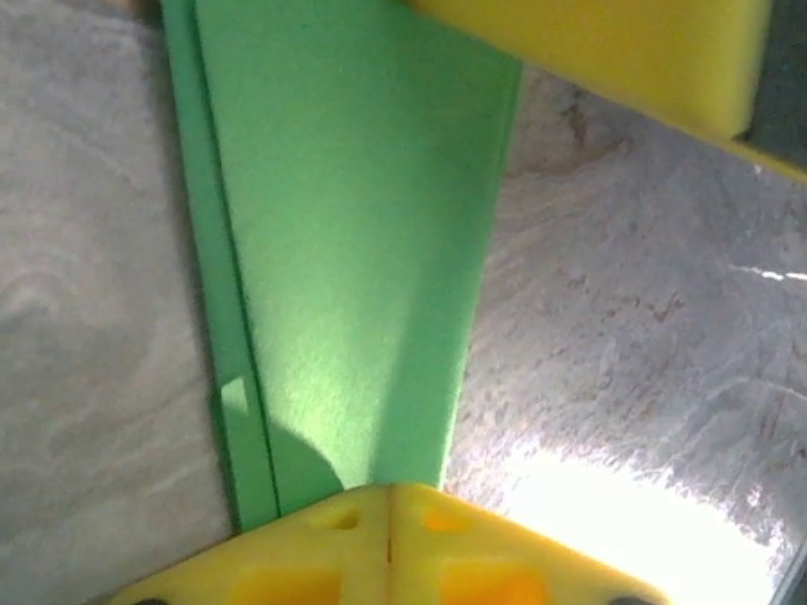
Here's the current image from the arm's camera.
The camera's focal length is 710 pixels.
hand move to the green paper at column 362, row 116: Left by 0.3 cm, up by 5.1 cm, forward by 1.2 cm.
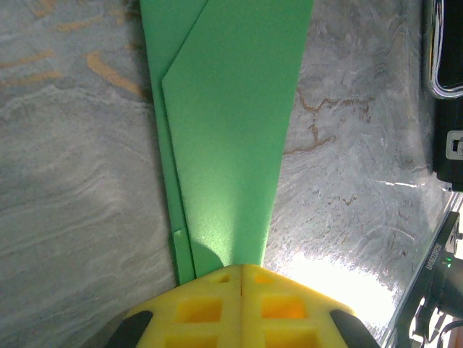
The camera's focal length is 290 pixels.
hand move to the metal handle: Right by 14.8 cm, up by 3.7 cm, forward by 14.4 cm.
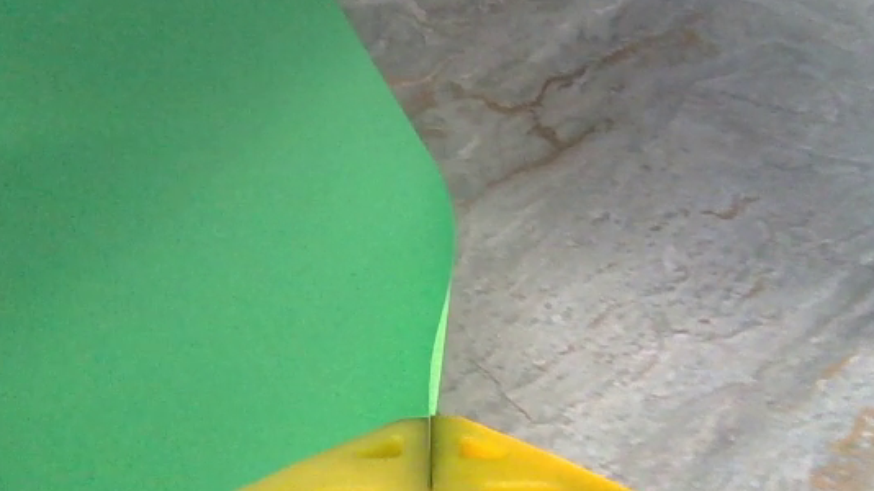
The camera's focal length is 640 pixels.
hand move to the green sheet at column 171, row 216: Left by 5.8 cm, up by 0.8 cm, forward by 6.2 cm.
